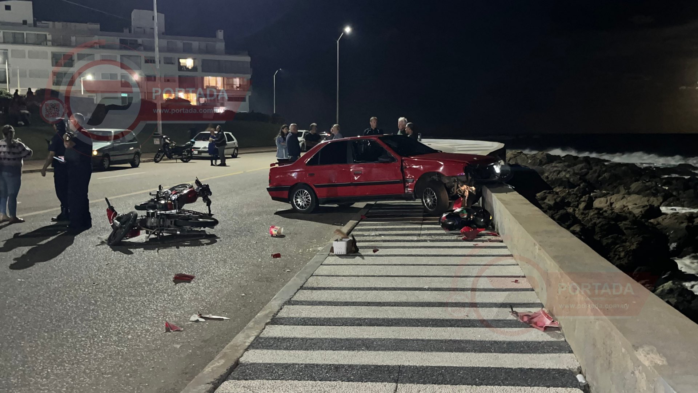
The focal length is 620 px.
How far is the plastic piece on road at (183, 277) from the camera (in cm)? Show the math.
Edges: (172, 278), (194, 277)
Actual size ~ 25.7 cm
Size in pixels = sqrt((194 - 172)**2 + (278 - 277)**2) = 22 px
Depth = focal length * actual size / size in pixels = 620 * 25.7 / 22 = 724.3 cm
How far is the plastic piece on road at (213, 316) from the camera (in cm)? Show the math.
Edges: (197, 313), (229, 319)
Actual size ~ 30.0 cm
Size in pixels = sqrt((229 - 197)**2 + (319 - 313)**2) = 33 px
Depth = focal length * actual size / size in pixels = 620 * 30.0 / 33 = 563.6 cm
